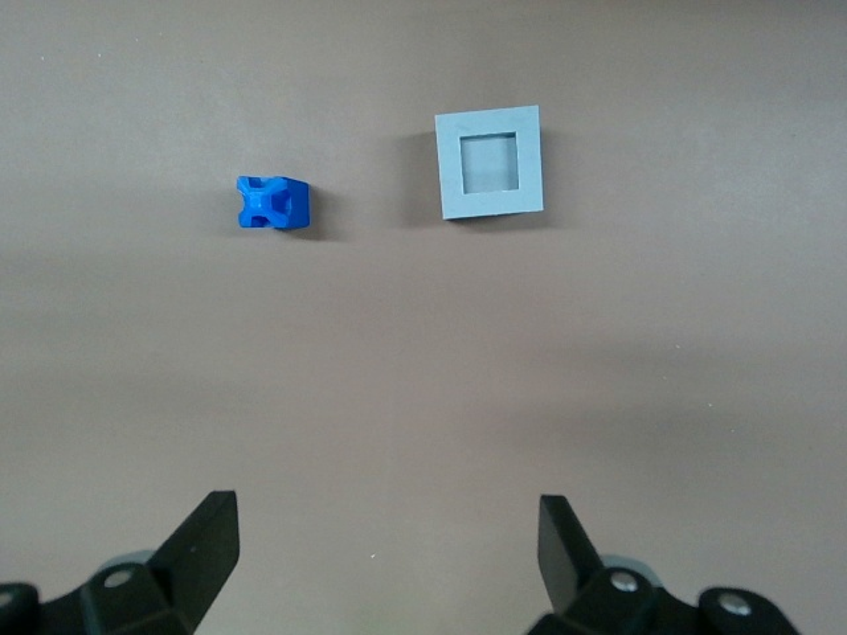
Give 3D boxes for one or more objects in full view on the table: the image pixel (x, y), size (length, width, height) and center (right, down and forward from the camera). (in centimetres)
blue plastic block: [282, 203], [5.2, 4.7, 8.1], [-14.0, -10.9, 49.4] cm

